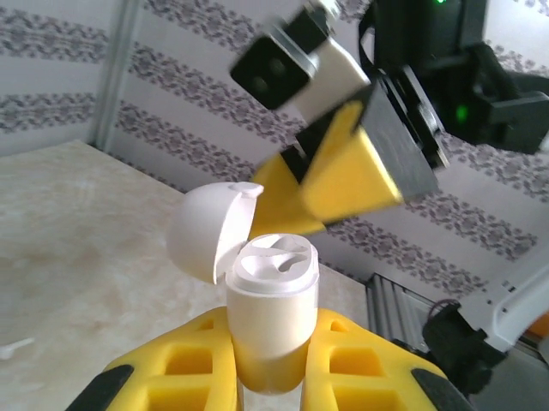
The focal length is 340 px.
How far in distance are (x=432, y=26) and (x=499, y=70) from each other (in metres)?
0.066

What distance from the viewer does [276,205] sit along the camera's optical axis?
0.648 feet

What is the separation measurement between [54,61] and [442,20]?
649mm

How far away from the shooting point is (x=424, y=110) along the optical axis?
0.578 feet

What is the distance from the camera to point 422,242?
29.02 inches

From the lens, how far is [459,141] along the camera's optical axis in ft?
2.134

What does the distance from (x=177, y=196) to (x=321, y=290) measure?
352mm

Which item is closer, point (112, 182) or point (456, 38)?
point (456, 38)

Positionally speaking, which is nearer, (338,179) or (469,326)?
(338,179)

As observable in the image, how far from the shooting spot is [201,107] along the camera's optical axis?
739 mm

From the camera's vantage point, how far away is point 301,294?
69 millimetres

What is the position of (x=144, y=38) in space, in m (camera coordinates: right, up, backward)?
(-0.265, 0.362, -0.713)

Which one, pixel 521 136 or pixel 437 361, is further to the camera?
pixel 437 361

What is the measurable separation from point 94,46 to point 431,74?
0.678 meters

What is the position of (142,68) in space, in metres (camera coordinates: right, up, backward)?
(-0.277, 0.309, -0.736)

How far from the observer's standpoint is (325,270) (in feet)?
2.307

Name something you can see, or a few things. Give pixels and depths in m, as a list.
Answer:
- charging case [270, 300]: 0.067 m

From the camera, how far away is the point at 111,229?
1.758ft
